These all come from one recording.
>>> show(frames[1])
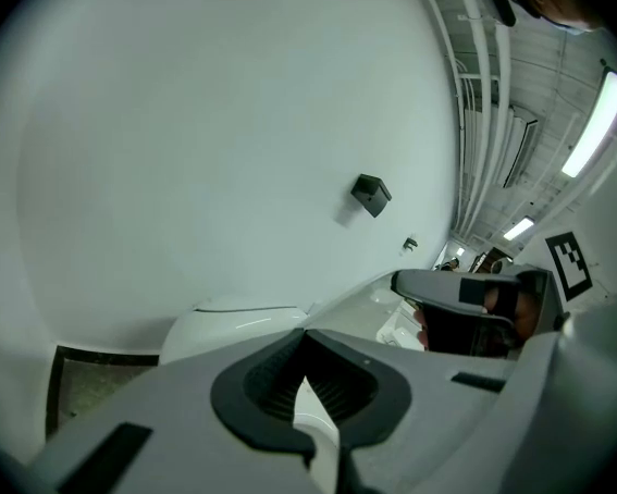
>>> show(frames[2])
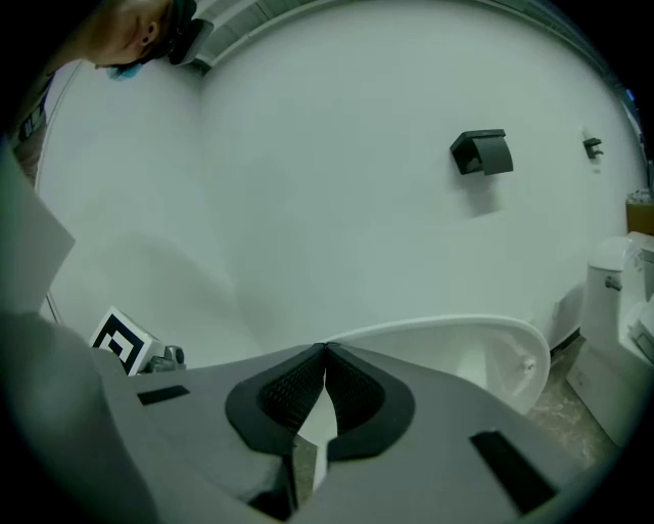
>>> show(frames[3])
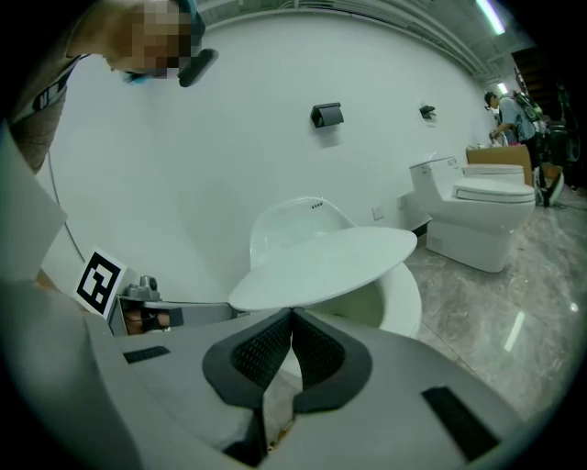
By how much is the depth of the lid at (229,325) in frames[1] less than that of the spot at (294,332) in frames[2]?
388 mm.
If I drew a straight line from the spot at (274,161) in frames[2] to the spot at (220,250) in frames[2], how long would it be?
517 mm.
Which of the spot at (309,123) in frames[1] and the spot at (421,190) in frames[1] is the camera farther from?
The spot at (421,190) in frames[1].
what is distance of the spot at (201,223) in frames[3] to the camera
817 mm.
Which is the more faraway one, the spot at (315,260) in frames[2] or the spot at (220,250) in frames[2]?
The spot at (220,250) in frames[2].
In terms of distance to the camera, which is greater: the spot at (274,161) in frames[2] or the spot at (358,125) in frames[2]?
The spot at (274,161) in frames[2].
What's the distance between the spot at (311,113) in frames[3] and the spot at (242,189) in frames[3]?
651 mm.
